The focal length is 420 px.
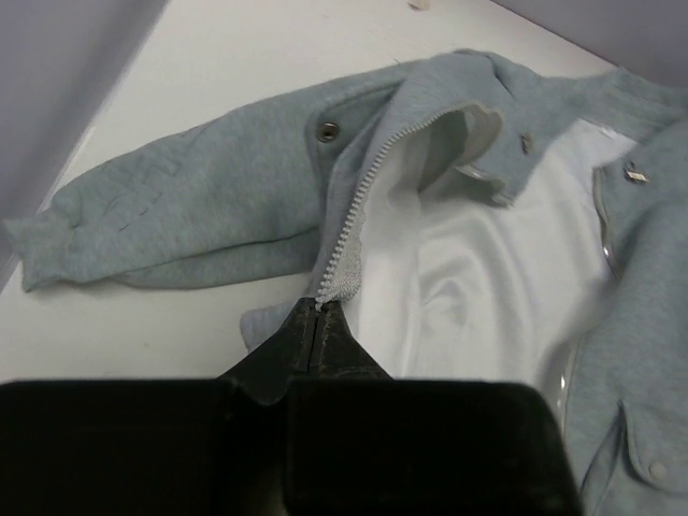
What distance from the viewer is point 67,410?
33 mm

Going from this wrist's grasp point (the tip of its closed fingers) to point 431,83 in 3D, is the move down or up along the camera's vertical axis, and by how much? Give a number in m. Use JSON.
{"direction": "up", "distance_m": 0.118}

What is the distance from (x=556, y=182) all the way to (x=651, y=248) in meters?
0.138

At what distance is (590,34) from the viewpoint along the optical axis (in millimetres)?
536

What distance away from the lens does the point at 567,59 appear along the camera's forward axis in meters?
0.551

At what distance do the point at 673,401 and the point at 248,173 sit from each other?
1.641 ft

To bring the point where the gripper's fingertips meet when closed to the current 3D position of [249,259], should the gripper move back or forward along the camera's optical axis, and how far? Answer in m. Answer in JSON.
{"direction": "forward", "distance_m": 0.314}

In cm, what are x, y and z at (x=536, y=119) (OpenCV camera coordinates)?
(23.2, -16.4, 48.2)

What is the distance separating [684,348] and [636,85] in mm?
345

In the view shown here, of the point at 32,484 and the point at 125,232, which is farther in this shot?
the point at 125,232

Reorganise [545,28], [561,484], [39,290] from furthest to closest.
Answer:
[545,28] → [39,290] → [561,484]

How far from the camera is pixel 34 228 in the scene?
17.42 inches

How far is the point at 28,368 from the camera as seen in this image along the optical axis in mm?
427

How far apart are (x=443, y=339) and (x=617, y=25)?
0.439m

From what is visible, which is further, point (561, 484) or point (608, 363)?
point (608, 363)

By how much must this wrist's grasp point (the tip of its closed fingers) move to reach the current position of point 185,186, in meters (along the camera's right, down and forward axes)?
(-0.155, -0.097, 0.298)

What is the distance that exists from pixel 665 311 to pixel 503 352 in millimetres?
199

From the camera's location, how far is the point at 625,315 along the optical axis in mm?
486

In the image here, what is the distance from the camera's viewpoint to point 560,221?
0.519 meters

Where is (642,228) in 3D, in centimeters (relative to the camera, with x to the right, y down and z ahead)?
(38.0, -4.2, 51.8)

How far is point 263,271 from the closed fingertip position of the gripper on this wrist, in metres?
0.324

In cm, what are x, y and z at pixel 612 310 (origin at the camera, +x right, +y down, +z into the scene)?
(32.7, 5.7, 49.5)

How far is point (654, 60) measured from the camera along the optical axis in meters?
0.533

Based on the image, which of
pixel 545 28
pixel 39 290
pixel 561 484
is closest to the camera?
pixel 561 484

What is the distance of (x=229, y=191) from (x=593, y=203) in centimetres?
44.6

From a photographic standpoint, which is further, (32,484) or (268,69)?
(268,69)

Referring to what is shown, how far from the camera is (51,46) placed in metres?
0.417
